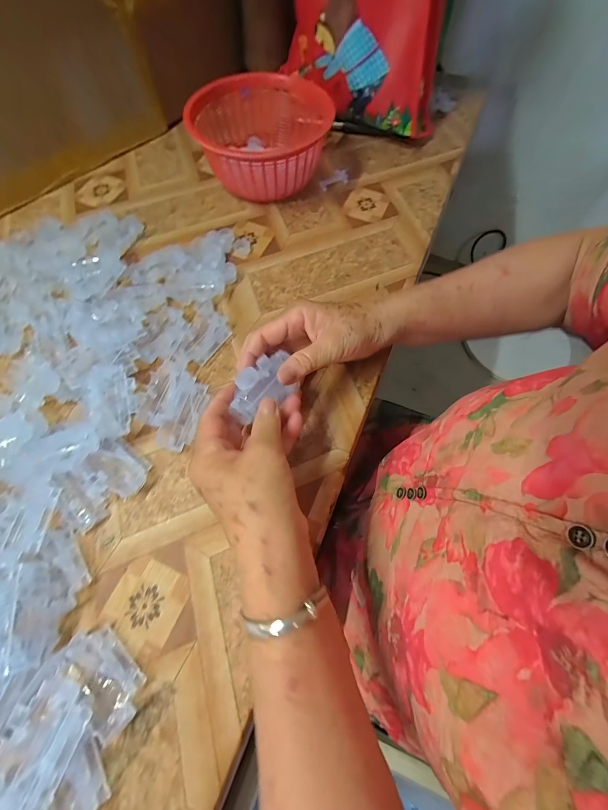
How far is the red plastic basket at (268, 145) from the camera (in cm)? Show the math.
Opposite edges: (183, 118), (334, 118)
Actual size ≈ 21.3 cm
Apparent size = 334 - 183 = 151 px
Focal length ≈ 330 px
Distance from the camera = focal length · actual size / apparent size = 330 · 21.3 / 151 = 46.5 cm
